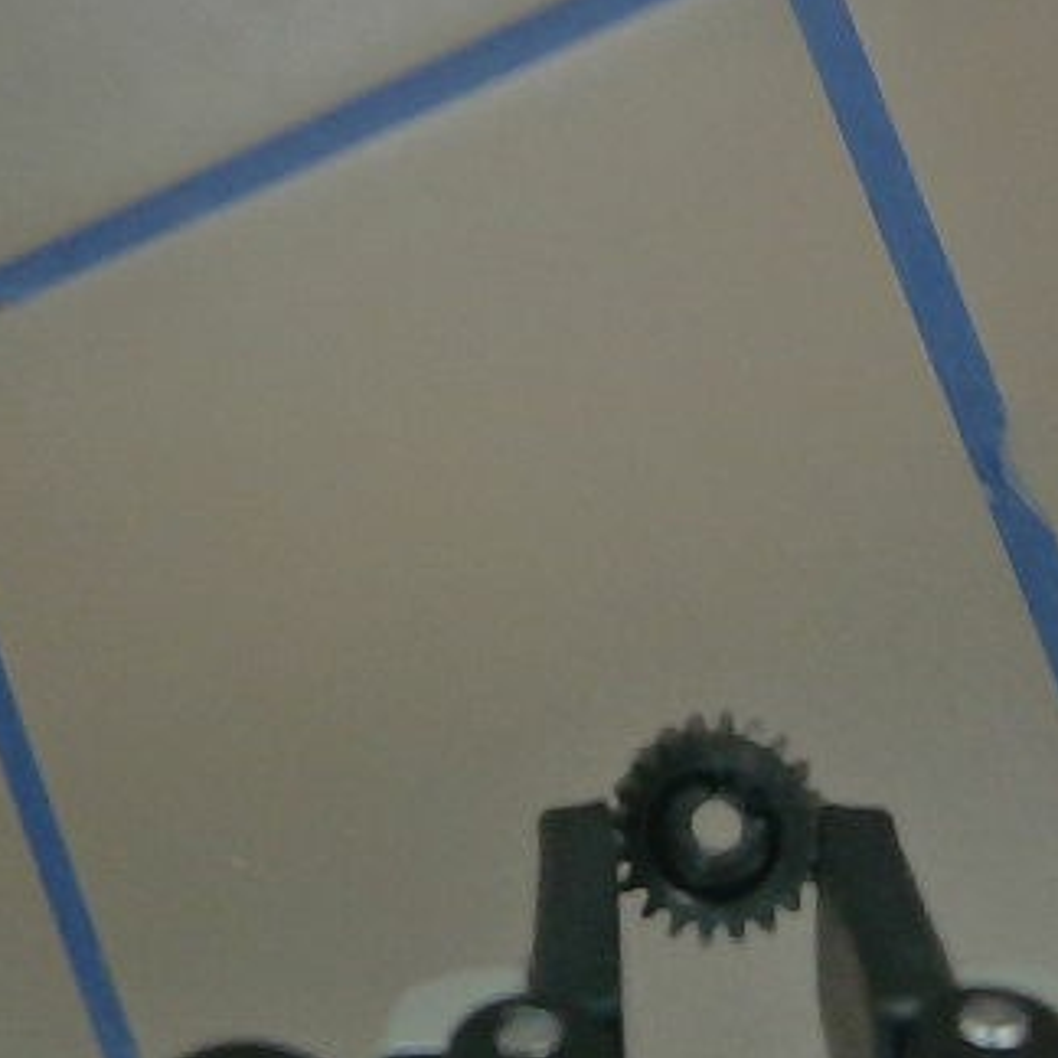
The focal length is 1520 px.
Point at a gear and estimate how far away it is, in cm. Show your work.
Pixel: (710, 808)
Opposite edges: (716, 723), (716, 929)
Span in the image = 929 - 723 = 206 px
True span ~ 2.1 cm
Distance from the camera = focal length * true span / span in the image = 1520 * 2.1 / 206 = 15.5 cm
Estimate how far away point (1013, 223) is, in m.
0.290
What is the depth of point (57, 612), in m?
0.359
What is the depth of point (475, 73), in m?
0.321
